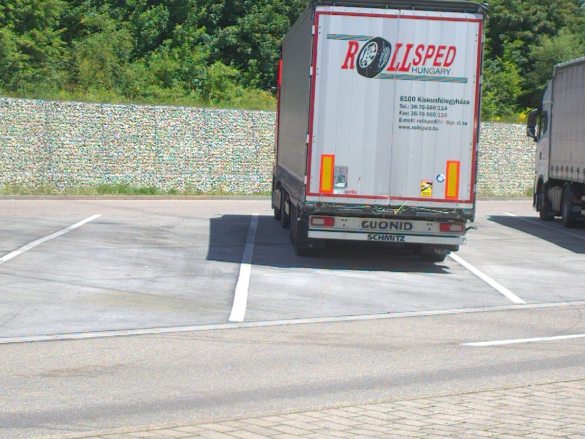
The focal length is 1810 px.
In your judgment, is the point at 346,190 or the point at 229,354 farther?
the point at 346,190

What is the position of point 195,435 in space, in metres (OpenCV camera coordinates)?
(-0.50, 1.11, 9.40)

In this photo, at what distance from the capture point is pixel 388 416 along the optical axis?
10.3 meters

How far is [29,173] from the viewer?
49204mm

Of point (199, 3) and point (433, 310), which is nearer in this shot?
point (433, 310)

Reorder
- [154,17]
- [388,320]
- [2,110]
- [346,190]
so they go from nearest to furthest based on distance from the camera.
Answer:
[388,320] → [346,190] → [2,110] → [154,17]

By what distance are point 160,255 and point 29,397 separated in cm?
1582

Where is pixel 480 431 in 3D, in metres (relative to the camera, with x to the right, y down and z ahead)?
(1.03, 1.15, 9.95)

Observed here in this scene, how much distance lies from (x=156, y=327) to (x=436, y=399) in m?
7.58

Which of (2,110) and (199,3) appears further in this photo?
(199,3)

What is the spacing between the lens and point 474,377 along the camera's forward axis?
535 inches

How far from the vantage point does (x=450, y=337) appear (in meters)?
17.3

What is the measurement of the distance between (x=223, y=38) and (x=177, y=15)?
7.75 feet

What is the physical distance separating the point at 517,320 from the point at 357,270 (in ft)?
23.0

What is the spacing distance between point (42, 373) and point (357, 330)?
16.6 feet

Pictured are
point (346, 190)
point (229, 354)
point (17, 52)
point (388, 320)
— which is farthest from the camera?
point (17, 52)

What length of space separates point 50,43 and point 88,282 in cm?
3079

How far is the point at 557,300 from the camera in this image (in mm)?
23149

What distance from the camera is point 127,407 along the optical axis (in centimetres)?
1153

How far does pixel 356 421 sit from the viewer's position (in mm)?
10106

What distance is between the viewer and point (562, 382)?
12159 mm

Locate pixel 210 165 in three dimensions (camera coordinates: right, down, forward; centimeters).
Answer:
(-244, -162, 5411)

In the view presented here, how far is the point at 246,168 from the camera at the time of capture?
55075 millimetres
